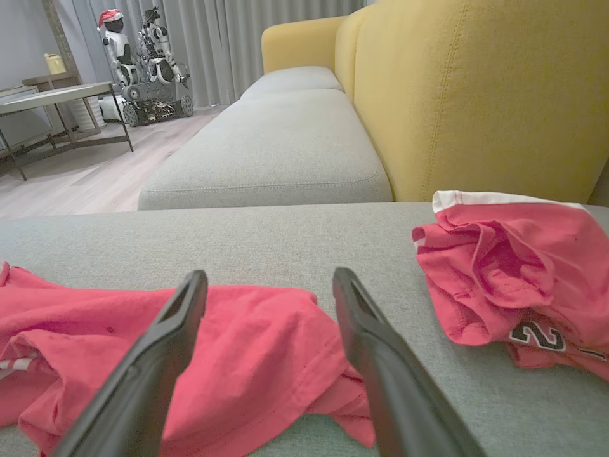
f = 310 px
Tell me if the garment near (252,343) is nearer to the camera than 0.11 meters. Yes or no?
no
Please estimate how far point (304,258) lies from the garment near (252,343).
0.15 meters
Between point (117,44) and point (4,160), what's closest to the camera?
point (4,160)
Range to point (226,99)?
3.66 meters
closer one? point (9,16) / point (304,258)
point (304,258)
How distant is point (226,99) from point (9,16)?
2.04 meters
Distance, point (21,22) to point (536,304)?
3.92 meters
is point (21,22) more distant from the lens than point (536,304)
Yes or no?
yes
